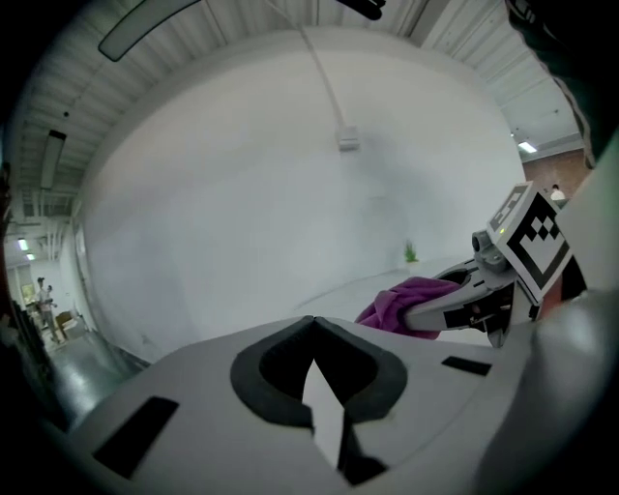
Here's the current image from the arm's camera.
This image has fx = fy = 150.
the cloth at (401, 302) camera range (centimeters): 15.2
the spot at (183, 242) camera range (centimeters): 57.5
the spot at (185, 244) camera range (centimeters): 57.5
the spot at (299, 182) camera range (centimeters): 54.9
